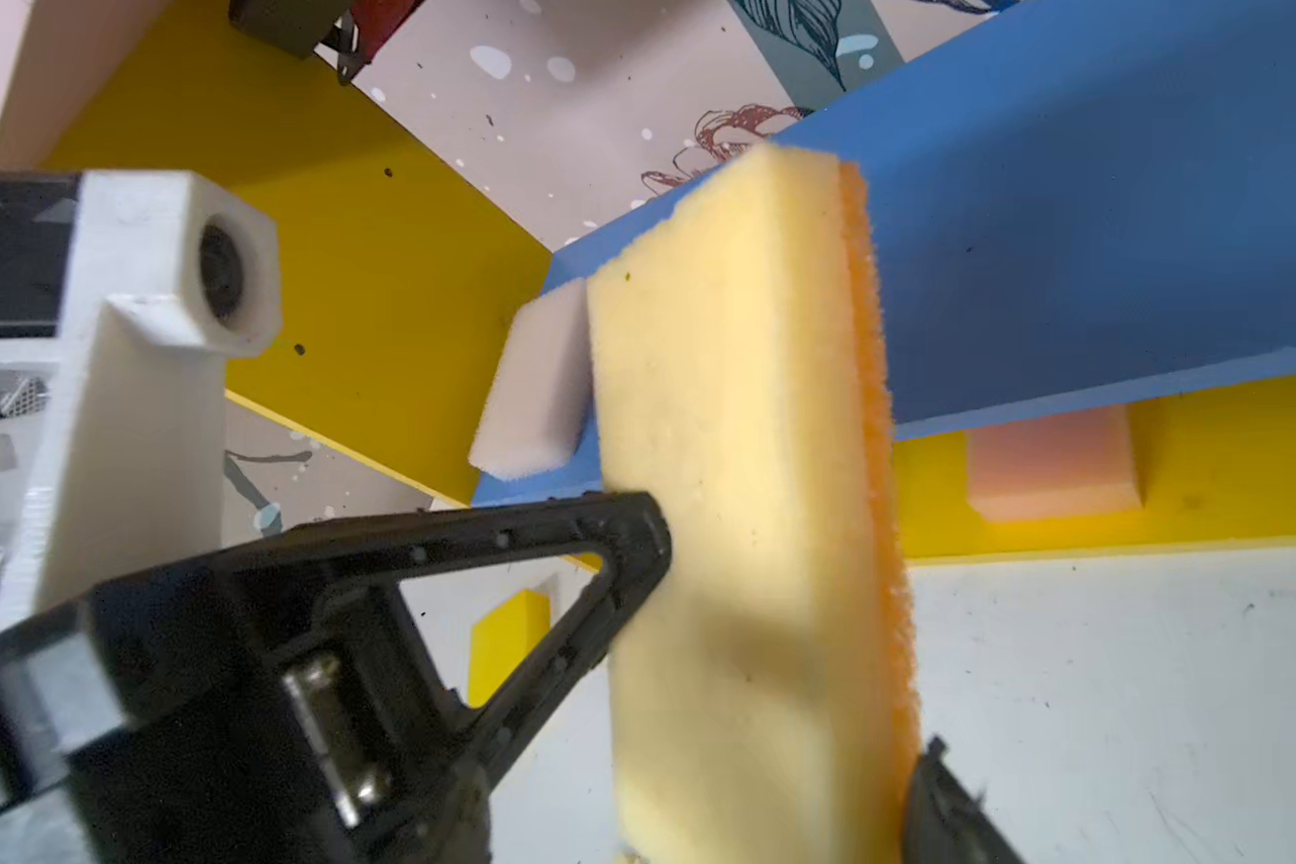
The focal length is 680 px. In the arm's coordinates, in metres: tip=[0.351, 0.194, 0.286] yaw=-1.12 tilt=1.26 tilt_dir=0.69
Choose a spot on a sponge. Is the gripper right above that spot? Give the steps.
Sponge: at (763, 661)
Where the gripper would land: (760, 814)
Offset right in the image ≈ 0.009 m
Offset up in the image ≈ 0.017 m
Image right, in the arm's axes = (cos(yaw), sin(yaw)) = (cos(-1.12), sin(-1.12)) = (0.436, -0.900)
Image up, in the arm's axes = (-sin(yaw), cos(yaw)) = (0.900, 0.436)
Move = offset right × image right + offset up × image up = 0.009 × (0.436, -0.900) + 0.017 × (0.900, 0.436) = (0.019, -0.001) m
New position = tip + move = (0.351, 0.194) + (0.019, -0.001) = (0.370, 0.193) m
Length of the move = √(0.019² + (-0.001)²) = 0.019 m
Lined up (within 0.02 m)? 0.019 < 0.02, so yes
